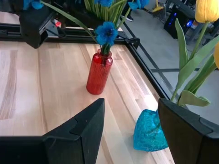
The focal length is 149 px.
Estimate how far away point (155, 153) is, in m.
0.359
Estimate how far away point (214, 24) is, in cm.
309.0
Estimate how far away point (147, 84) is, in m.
0.527
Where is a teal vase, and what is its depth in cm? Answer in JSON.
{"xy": [149, 132], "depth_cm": 29.3}
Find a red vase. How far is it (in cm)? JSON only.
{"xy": [99, 73], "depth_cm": 37.3}
